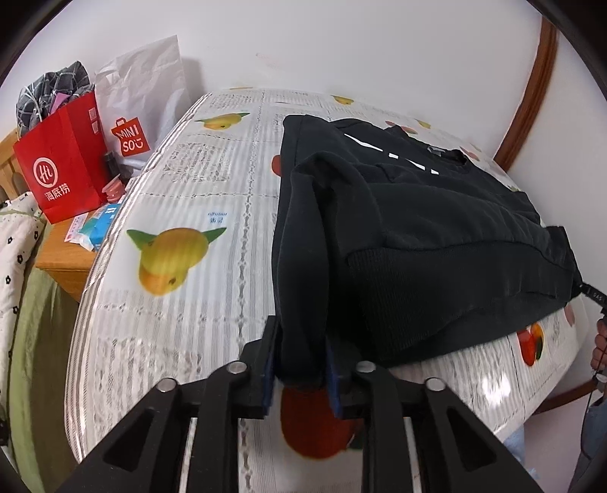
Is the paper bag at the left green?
No, it's red.

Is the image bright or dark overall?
The image is bright overall, with a shiny glare spot on the tablecloth.

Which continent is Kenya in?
Kenya is in Africa.

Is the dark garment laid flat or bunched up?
Partly bunched and folded over

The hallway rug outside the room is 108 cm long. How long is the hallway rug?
108 cm

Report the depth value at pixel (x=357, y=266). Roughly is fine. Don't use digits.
four inches

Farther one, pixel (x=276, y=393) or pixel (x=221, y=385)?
pixel (x=276, y=393)

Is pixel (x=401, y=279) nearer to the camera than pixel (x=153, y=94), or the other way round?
pixel (x=401, y=279)

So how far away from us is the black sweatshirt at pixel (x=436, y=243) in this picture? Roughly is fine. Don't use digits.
five inches

